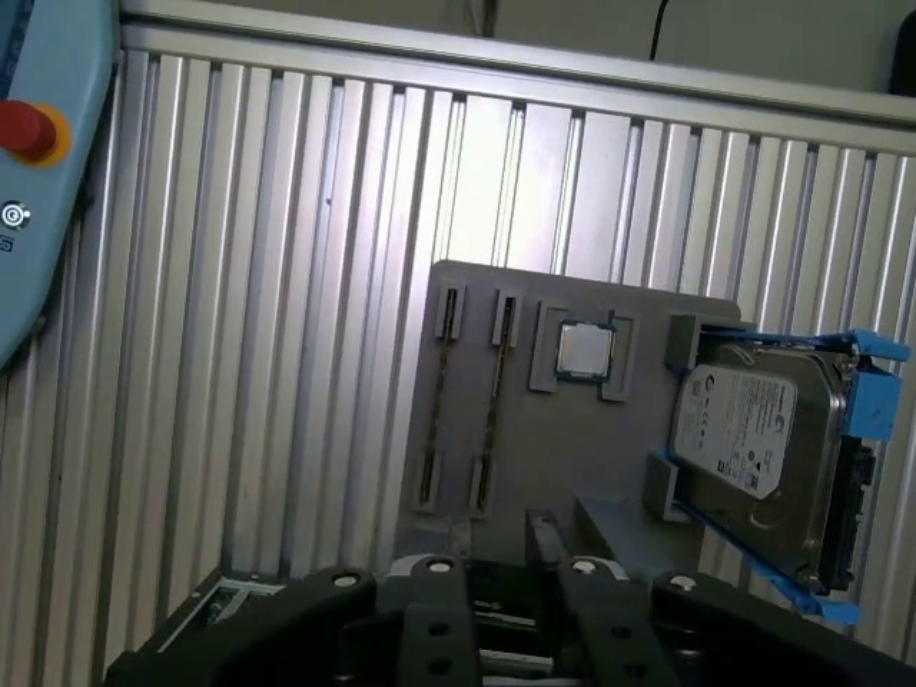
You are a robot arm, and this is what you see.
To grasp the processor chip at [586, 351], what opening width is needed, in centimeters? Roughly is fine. 3cm
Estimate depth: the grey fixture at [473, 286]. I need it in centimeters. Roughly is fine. 36cm
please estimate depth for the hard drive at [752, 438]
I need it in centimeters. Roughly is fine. 28cm
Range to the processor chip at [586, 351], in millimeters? 358mm
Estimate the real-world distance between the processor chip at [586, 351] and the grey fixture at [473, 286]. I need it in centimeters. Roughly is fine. 8cm
